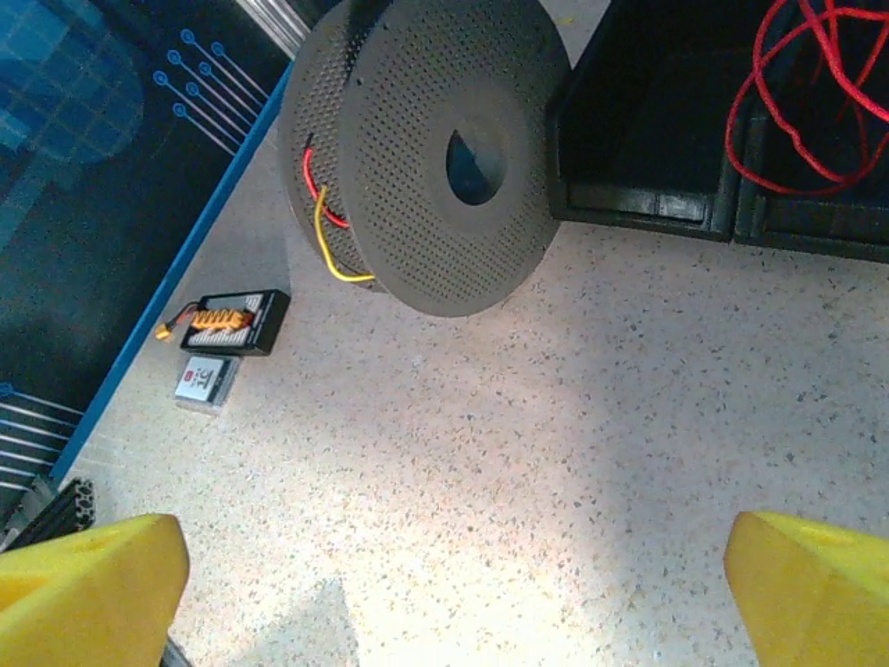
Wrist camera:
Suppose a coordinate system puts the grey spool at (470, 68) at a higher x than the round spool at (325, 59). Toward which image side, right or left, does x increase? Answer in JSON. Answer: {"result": "right"}
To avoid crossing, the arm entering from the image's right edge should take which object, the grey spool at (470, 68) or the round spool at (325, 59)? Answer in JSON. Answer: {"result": "the grey spool"}
